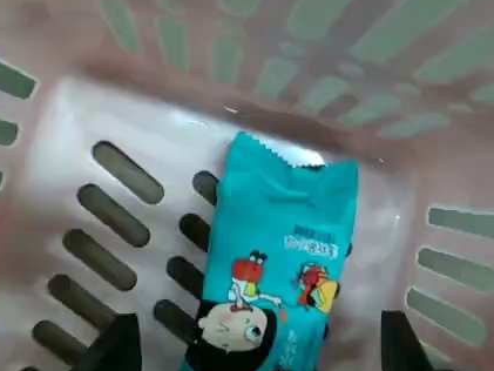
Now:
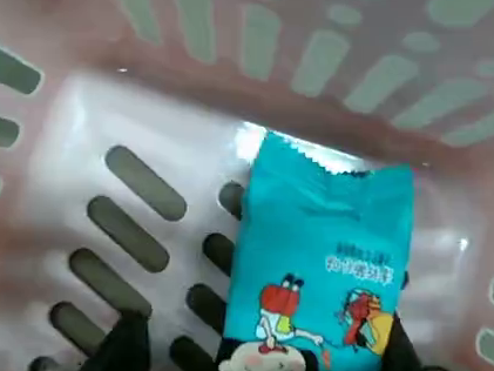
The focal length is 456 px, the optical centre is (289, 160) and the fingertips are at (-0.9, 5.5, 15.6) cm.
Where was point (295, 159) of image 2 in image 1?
[261, 154]
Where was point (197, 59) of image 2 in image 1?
[174, 68]
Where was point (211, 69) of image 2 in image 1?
[186, 76]
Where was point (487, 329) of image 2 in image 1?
[412, 286]
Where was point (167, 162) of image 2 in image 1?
[146, 154]
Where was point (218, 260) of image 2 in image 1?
[192, 235]
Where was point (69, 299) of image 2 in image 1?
[65, 272]
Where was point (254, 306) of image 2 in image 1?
[226, 275]
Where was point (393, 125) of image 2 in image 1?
[338, 121]
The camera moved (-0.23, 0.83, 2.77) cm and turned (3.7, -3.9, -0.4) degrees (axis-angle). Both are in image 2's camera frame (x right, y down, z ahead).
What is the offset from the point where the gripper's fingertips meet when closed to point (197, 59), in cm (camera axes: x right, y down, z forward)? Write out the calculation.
Same point in image 1: (174, 68)
Lens distortion: small
Without the rotation = (174, 68) rotated by (-3.7, 3.9, 0.4) degrees = (208, 99)
Parallax in y = 99 - 59 = 40 px
Pixels from centre = 99 - 160 = -61 px
Depth = (focal length * move down - pixels from centre * move ahead) / parallax = (456 * 0.83 - (-61) * 2.77) / 40 = (378.48 - (-168.97)) / 40 = 547.45 / 40 = 13.7 cm
Right of the camera = (x - centre x) * depth / focal length = (197 - 289) * 13.7 / 456 = -2.8 cm
Down from the camera = (y - centre y) * depth / focal length = (59 - 160) * 13.7 / 456 = -3.0 cm
Offset = (right, down, depth) - fingertips = (-2.8, -3.0, 13.7) - (-0.9, 5.5, 15.6) = (-1.9, -8.5, -1.9) cm
If I closed now, would that point be between the fingertips? no
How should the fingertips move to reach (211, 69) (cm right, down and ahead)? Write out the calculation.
Same point in image 1: (186, 76)
Lens distortion: small
Without the rotation = (186, 76) rotated by (-3.7, 3.9, 0.4) degrees = (219, 106)
Parallax in y = 106 - 69 = 37 px
Pixels from centre = 106 - 160 = -54 px
Depth = (focal length * move down - pixels from centre * move ahead) / parallax = (456 * 0.83 - (-54) * 2.77) / 37 = (378.48 - (-149.58)) / 37 = 528.06 / 37 = 14.3 cm
Right of the camera = (x - centre x) * depth / focal length = (211 - 289) * 14.3 / 456 = -2.4 cm
Down from the camera = (y - centre y) * depth / focal length = (69 - 160) * 14.3 / 456 = -2.9 cm
Offset = (right, down, depth) - fingertips = (-2.4, -2.9, 14.3) - (-0.9, 5.5, 15.6) = (-1.5, -8.4, -1.3) cm
If I closed now, would that point be between the fingertips? no
